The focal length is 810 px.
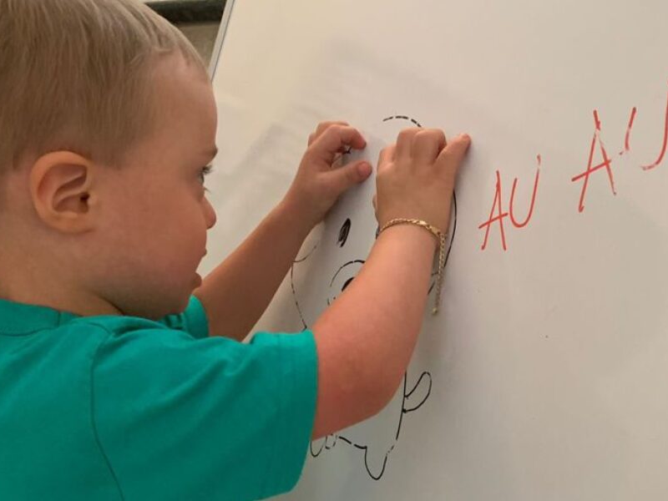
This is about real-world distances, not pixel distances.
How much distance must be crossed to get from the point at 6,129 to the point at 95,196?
0.06m

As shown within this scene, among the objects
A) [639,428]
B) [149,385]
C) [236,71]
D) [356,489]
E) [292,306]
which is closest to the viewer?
[639,428]

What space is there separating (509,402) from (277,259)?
1.02 ft

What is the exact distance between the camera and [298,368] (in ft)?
1.56

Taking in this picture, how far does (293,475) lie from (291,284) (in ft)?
0.81

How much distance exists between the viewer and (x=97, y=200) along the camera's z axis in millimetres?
510

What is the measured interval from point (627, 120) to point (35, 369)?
0.36 meters

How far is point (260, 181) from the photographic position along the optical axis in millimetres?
781

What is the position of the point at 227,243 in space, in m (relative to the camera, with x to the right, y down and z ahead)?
(-0.11, -0.01, 0.82)

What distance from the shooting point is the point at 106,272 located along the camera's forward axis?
1.76 ft

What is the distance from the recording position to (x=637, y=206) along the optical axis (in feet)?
1.25

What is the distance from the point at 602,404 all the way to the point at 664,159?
0.39 ft

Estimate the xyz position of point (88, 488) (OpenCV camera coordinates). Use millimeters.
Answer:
(-144, 139, 481)

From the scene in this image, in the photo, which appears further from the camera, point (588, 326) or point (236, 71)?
point (236, 71)

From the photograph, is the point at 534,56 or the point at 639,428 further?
the point at 534,56

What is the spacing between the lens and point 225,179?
0.85m

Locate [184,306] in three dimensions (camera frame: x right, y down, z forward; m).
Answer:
(-0.11, 0.04, 0.59)

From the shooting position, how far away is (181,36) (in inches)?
22.1

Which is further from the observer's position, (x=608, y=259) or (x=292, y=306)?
(x=292, y=306)

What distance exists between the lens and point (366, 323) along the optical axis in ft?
1.62

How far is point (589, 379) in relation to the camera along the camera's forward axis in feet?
1.30

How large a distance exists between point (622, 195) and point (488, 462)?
0.17m

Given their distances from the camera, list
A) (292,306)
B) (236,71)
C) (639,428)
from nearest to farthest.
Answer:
1. (639,428)
2. (292,306)
3. (236,71)
